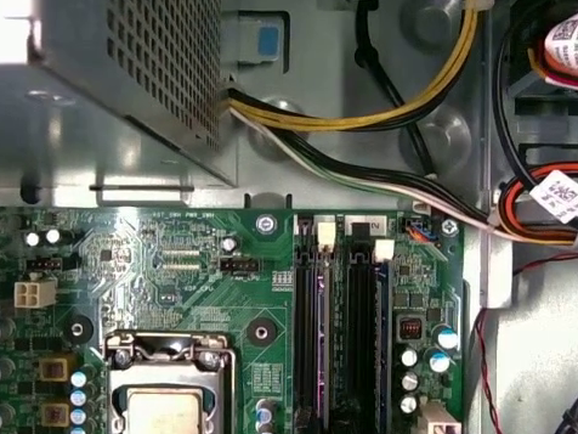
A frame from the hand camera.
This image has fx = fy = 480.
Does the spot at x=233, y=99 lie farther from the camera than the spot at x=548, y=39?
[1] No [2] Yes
[2] Yes
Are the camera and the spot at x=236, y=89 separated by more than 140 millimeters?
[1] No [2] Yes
[2] Yes
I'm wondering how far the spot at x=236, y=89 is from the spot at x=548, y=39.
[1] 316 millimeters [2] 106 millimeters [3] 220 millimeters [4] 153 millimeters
[2] 106 millimeters
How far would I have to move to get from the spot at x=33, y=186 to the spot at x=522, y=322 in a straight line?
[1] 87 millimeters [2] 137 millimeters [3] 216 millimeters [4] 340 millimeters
[3] 216 millimeters
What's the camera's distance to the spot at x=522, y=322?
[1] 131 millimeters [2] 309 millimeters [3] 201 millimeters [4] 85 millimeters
[3] 201 millimeters
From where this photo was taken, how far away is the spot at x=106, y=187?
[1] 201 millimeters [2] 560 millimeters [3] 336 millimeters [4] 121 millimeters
[1] 201 millimeters
